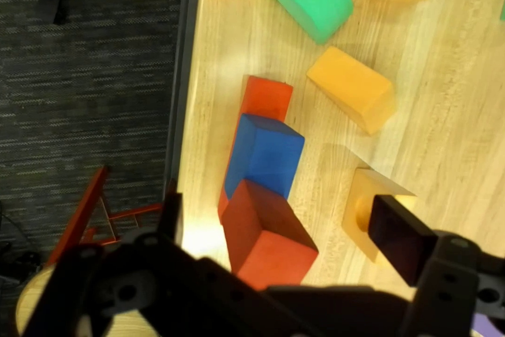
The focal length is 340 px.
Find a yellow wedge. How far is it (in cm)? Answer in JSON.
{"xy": [353, 86], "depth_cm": 31.4}
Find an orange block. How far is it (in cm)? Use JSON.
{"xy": [277, 257], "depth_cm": 18.7}
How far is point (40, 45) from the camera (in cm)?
115.7
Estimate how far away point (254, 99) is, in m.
0.311
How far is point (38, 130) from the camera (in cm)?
124.8
